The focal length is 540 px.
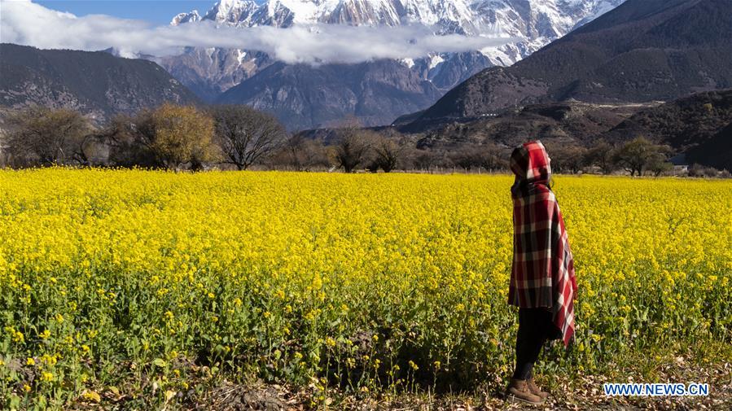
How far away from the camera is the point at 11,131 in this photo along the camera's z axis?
68.2 m

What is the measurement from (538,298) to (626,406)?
154cm

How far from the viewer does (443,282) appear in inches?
277

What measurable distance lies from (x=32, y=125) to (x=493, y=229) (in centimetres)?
6131

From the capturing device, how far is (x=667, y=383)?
5.34 m

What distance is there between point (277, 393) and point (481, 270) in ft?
11.9

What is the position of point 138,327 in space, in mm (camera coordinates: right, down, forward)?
(-2177, 1166, 5152)

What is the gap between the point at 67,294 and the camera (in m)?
5.92

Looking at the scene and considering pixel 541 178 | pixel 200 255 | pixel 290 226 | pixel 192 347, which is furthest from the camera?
pixel 290 226

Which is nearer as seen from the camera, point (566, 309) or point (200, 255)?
point (566, 309)

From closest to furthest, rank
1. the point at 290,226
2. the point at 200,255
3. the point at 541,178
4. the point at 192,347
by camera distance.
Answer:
the point at 541,178, the point at 192,347, the point at 200,255, the point at 290,226

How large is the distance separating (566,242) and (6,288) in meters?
5.94

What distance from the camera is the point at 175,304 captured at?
568 cm

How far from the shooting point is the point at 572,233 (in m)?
9.85

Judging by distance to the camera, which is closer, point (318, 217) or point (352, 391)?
point (352, 391)

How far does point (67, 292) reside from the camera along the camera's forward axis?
591 cm

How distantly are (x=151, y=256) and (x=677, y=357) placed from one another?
609 centimetres

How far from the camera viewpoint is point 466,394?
16.7ft

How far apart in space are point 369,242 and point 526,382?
5.01 meters

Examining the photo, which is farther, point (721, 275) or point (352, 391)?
point (721, 275)

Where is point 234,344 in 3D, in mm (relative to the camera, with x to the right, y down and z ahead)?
(-1323, 1397, 5414)

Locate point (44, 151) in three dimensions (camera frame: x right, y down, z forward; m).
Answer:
(-33.62, -5.62, 56.41)

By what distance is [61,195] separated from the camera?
1444 centimetres
